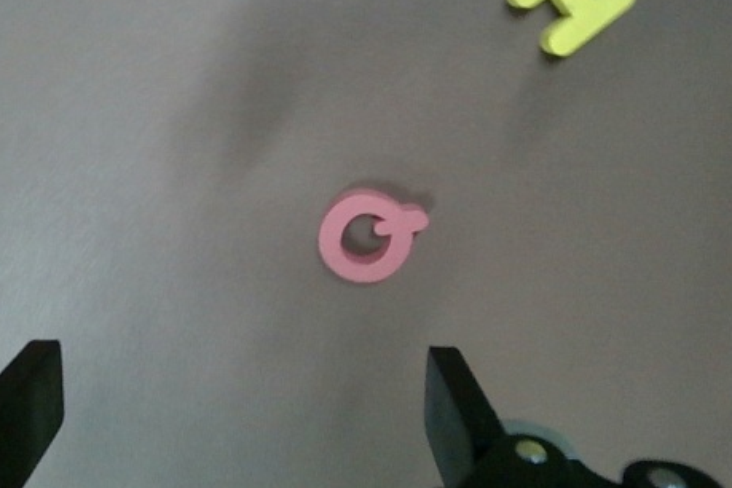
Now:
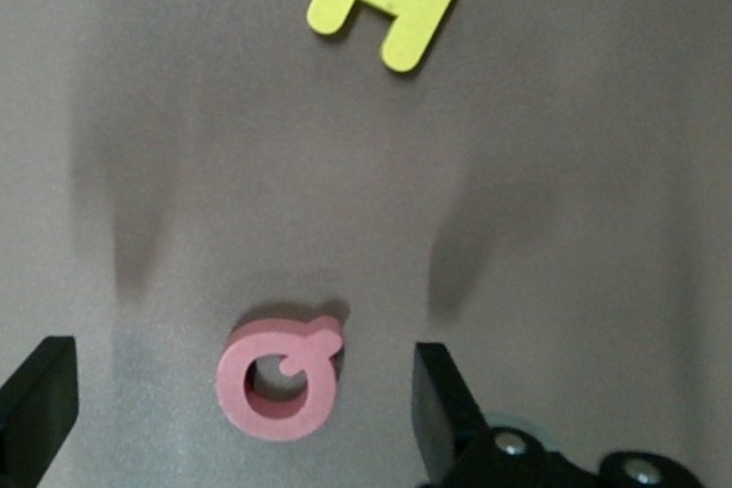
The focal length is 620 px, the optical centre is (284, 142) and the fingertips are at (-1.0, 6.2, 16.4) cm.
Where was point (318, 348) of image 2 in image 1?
[408, 222]
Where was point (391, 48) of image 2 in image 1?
[555, 36]
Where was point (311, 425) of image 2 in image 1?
[379, 275]
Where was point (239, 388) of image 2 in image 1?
[338, 232]
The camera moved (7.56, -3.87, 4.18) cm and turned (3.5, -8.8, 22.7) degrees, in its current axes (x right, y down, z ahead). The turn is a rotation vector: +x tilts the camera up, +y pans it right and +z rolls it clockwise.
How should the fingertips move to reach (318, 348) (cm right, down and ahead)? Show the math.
Same point in image 1: (408, 222)
Lens distortion: small
Without the rotation = (408, 222) rotated by (-3.5, 8.8, -22.7) degrees = (540, 188)
Parallax in x = 540 - 318 = 222 px
Pixels from centre = 540 - 284 = 256 px
Depth = (focal length * move right - pixels from centre * move ahead) / parallax = (620 * 7.56 - 256 * 4.18) / 222 = (4687.2 - 1070.08) / 222 = 3617.12 / 222 = 16.3 cm
Right of the camera = (x - centre x) * depth / focal length = (318 - 284) * 16.3 / 620 = 0.9 cm
Down from the camera = (y - centre y) * depth / focal length = (348 - 142) * 16.3 / 620 = 5.4 cm
Offset = (right, down, depth) - fingertips = (0.9, 5.4, 16.3) - (-1.0, 6.2, 16.4) = (1.9, -0.8, -0.1) cm
Between the fingers? yes
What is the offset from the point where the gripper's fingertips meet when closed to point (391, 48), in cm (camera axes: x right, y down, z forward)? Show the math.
Same point in image 1: (555, 36)
Lens distortion: small
Without the rotation = (555, 36) rotated by (-3.5, 8.8, -22.7) degrees = (609, -54)
Parallax in x = 609 - 391 = 218 px
Pixels from centre = 609 - 284 = 325 px
Depth = (focal length * move right - pixels from centre * move ahead) / parallax = (620 * 7.56 - 325 * 4.18) / 218 = (4687.2 - 1358.5) / 218 = 3328.7 / 218 = 15.3 cm
Right of the camera = (x - centre x) * depth / focal length = (391 - 284) * 15.3 / 620 = 2.6 cm
Down from the camera = (y - centre y) * depth / focal length = (48 - 142) * 15.3 / 620 = -2.3 cm
Offset = (right, down, depth) - fingertips = (2.6, -2.3, 15.3) - (-1.0, 6.2, 16.4) = (3.6, -8.5, -1.1) cm
Between the fingers? no
